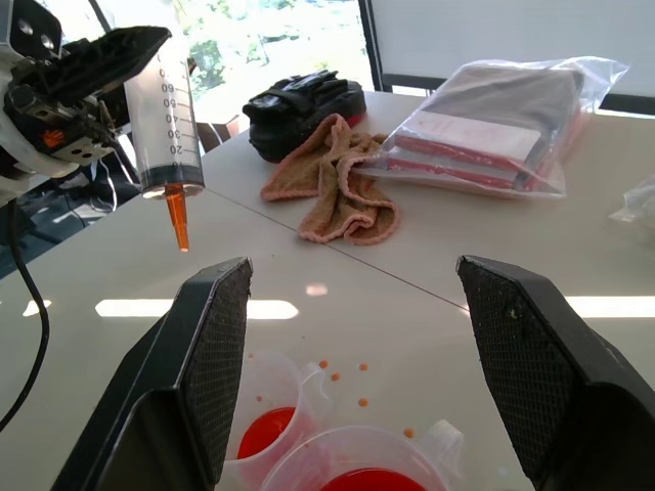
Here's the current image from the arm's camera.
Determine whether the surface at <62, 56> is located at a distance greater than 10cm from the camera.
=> Yes
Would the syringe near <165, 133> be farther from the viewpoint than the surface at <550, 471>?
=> Yes
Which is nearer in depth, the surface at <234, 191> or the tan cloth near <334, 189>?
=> That would be the tan cloth near <334, 189>.
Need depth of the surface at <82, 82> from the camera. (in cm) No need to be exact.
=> The surface at <82, 82> sits about 23cm away.
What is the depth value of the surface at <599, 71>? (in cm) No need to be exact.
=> I'd estimate 52cm.
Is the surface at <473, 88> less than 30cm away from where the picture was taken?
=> No
